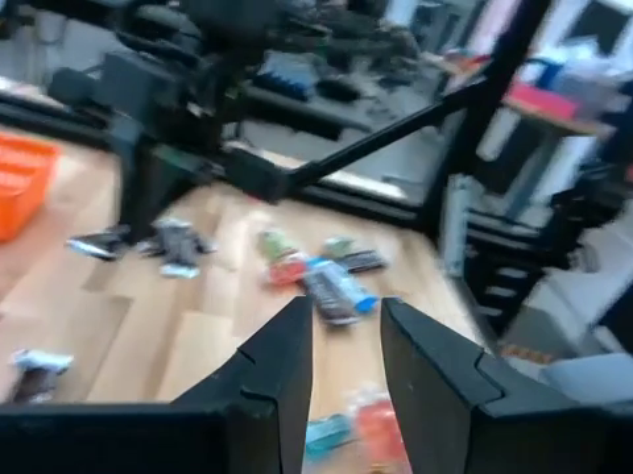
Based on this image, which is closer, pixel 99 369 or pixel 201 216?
pixel 99 369

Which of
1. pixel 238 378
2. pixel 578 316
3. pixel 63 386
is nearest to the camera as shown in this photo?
pixel 238 378

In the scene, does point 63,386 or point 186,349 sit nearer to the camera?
point 63,386

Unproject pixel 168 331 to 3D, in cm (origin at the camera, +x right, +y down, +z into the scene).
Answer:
(-12.0, 7.6, 34.2)

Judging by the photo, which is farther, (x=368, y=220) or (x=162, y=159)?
(x=368, y=220)

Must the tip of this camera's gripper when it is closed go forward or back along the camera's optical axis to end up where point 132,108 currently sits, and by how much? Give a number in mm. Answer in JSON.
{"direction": "forward", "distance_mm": 149}

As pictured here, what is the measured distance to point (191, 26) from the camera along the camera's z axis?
0.298 meters

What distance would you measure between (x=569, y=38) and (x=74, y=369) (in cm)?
326.2

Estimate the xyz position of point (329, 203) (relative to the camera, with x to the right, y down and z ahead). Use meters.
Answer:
(0.018, -0.050, 0.640)

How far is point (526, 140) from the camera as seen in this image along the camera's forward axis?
11.145 ft

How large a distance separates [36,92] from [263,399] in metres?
0.759

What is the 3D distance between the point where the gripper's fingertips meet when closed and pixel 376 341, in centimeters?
32.0

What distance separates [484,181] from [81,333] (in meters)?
4.014

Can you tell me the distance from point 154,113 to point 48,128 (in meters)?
0.399

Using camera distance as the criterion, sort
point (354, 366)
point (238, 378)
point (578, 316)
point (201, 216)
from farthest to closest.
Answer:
point (578, 316), point (201, 216), point (354, 366), point (238, 378)

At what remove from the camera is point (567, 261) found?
2.366ft

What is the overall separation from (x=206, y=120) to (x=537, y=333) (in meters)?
2.360

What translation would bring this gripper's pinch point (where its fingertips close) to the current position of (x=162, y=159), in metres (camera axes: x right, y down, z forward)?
(-0.116, -0.074, 0.189)

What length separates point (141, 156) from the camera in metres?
0.307

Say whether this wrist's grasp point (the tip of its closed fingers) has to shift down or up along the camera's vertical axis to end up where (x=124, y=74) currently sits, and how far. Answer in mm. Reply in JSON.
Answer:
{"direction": "up", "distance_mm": 117}

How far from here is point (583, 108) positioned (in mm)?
1903

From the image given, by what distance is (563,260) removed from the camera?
720 millimetres

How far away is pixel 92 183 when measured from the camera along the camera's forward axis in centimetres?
49.8

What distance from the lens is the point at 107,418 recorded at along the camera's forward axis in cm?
3.4

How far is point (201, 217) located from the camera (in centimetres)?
50.9

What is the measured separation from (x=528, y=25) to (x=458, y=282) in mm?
333

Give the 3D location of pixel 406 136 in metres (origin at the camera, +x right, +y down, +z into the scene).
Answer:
(0.126, -0.142, 0.604)
